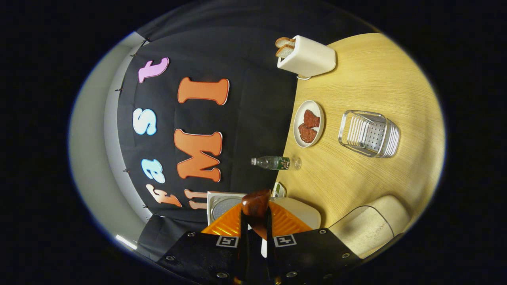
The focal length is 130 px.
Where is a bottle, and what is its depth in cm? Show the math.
Position in the image: (271, 162)
Edge pixels: (250, 163), (300, 163)
Size in pixels = 300 − 250 = 50 px
Actual size ≈ 20.6 cm
Distance = focal length × actual size / size in pixels = 130 × 20.6 / 50 = 53.6 cm
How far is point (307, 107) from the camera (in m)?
0.470
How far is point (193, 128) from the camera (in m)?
0.627
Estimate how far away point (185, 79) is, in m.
0.527
